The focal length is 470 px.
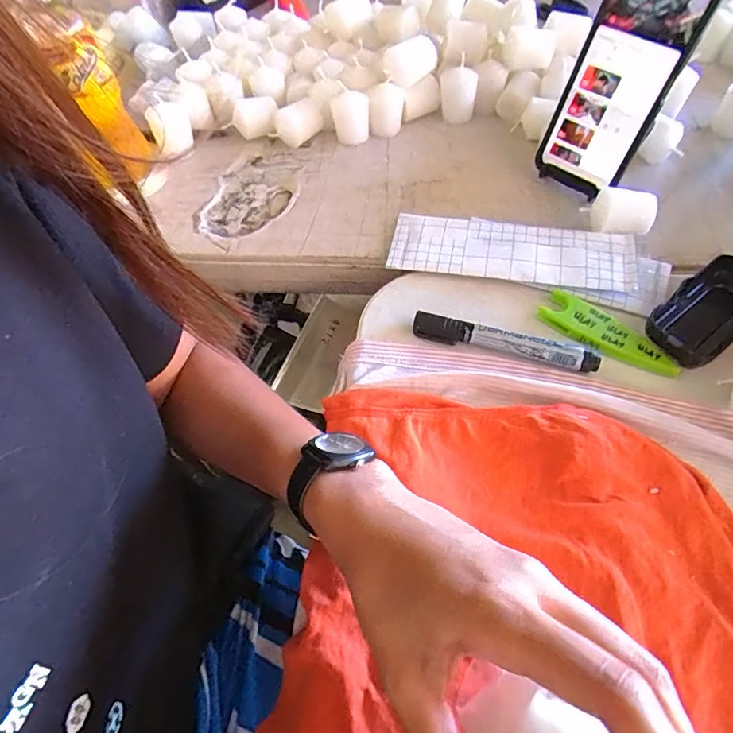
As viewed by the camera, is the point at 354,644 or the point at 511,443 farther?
the point at 511,443

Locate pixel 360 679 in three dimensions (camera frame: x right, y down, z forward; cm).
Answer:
(-0.3, 15.8, 23.8)

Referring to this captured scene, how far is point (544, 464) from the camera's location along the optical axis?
29.3 cm

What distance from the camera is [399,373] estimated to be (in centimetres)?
34.3

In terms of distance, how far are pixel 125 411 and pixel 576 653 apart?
0.235m

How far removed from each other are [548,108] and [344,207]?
0.226m

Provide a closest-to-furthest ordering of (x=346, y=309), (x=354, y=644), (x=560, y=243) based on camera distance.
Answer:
(x=354, y=644), (x=560, y=243), (x=346, y=309)

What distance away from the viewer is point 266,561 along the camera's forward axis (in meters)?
0.425

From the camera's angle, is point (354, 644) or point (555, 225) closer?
point (354, 644)

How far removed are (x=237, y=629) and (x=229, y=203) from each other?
379 millimetres

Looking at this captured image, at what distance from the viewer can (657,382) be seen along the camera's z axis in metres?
0.330

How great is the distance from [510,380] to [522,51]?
1.381 feet

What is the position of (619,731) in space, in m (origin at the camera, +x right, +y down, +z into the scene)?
(0.069, 0.100, 0.125)

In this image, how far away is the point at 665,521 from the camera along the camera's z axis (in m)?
0.273

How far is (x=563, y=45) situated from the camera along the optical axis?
49.1 cm

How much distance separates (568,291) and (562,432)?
0.132 metres

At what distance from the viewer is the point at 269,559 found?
43.0 cm

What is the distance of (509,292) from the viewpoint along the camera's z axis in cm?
38.0

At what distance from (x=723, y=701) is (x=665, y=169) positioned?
0.468 metres

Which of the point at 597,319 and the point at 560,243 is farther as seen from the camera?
the point at 560,243

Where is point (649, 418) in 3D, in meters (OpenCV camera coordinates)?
(0.192, 0.035, 0.309)

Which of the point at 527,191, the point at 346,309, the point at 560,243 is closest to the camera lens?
the point at 560,243

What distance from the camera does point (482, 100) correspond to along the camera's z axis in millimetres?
514
